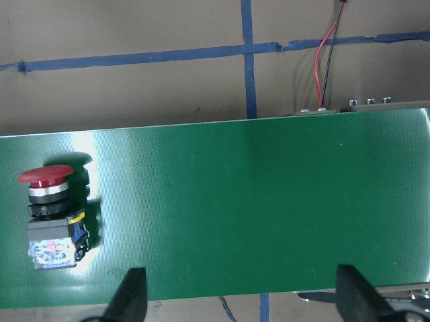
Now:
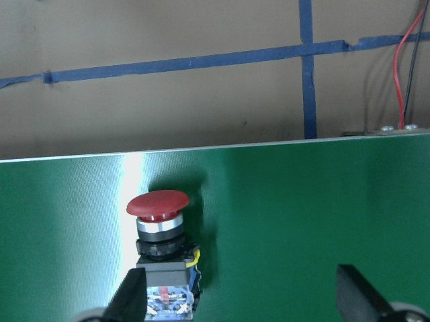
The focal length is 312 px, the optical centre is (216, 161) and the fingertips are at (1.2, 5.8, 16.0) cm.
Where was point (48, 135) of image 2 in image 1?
[16, 117]
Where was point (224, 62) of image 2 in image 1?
[181, 57]
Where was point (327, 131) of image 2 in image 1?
[264, 115]
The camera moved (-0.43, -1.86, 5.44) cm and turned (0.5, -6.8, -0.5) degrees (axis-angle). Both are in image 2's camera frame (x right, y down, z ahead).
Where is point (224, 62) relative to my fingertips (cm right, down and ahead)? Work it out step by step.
In image 1: (181, 57)
Lens distortion: small
Without the rotation = (181, 57) rotated by (-0.5, 6.8, 0.5) degrees = (219, 60)
Parallax in x = 219 − 224 = -5 px, too small to triangulate
Depth ≈ 27.2 cm
Right of the camera = (x − centre x) × depth / focal length = (224 − 216) × 27.2 / 312 = 0.7 cm
Down from the camera = (y − centre y) × depth / focal length = (62 − 161) × 27.2 / 312 = -8.6 cm
From the fingertips = (right, down, depth) − fingertips = (0.7, -8.6, 27.2) − (1.2, 5.8, 16.0) = (-0.5, -14.4, 11.2) cm
Between the fingers? no
